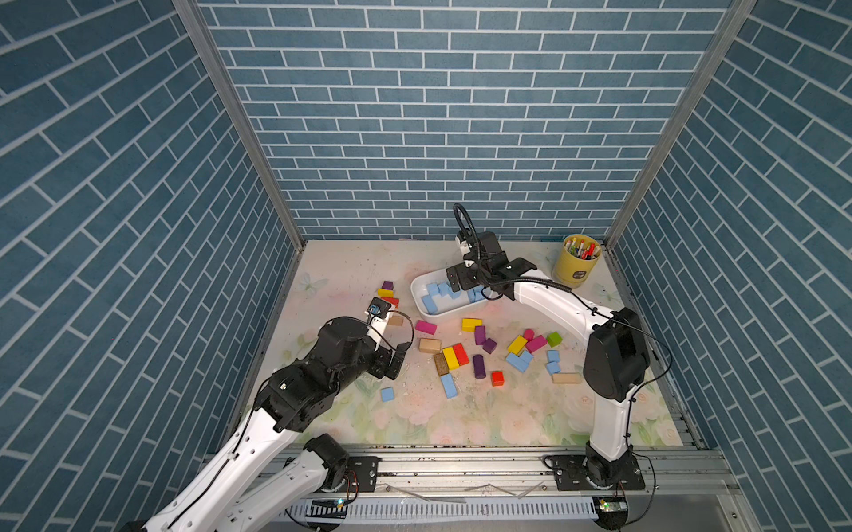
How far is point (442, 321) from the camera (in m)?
1.003
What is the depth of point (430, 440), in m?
0.805
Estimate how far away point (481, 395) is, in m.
0.874
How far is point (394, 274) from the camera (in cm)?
113.8
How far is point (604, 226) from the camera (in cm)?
122.3
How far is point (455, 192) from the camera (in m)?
1.097
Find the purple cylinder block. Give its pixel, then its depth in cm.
(478, 362), 91.5 cm
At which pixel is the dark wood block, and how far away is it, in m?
(443, 369), 0.905 m
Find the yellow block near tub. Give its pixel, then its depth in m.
(468, 325), 0.986 m
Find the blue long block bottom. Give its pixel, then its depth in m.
(447, 381), 0.885 m
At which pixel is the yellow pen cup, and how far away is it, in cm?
(579, 254), 107.4 cm
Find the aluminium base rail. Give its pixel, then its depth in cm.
(603, 486), 68.2 cm
